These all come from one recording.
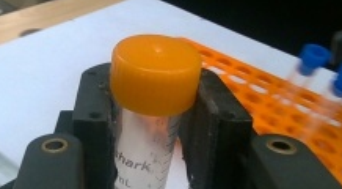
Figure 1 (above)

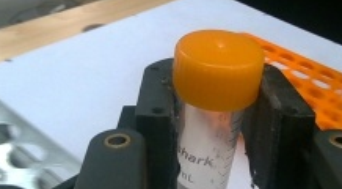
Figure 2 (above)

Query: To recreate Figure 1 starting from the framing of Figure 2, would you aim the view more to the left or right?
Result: Right.
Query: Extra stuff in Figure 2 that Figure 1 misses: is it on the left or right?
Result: Left.
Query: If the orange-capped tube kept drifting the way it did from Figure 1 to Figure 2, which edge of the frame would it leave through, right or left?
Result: Right.
